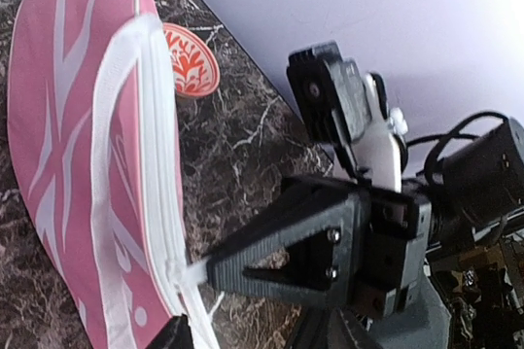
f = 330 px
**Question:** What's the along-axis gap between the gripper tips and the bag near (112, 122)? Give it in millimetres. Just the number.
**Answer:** 70

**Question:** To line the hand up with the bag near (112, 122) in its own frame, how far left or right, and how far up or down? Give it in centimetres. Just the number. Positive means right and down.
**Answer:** [-6.6, -4.2]

